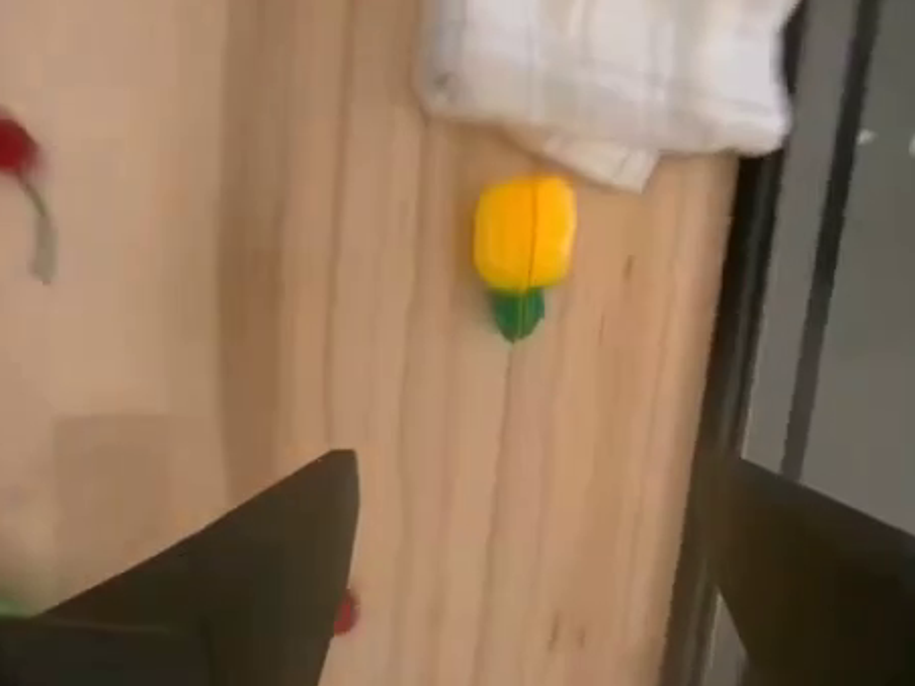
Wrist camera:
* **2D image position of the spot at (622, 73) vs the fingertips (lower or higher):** Higher.
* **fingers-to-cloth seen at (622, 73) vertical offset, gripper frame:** Up 2.9 inches.
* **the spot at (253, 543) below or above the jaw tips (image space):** Below.
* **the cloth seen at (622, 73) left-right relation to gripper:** Right.
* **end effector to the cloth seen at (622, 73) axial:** 9.4 inches.
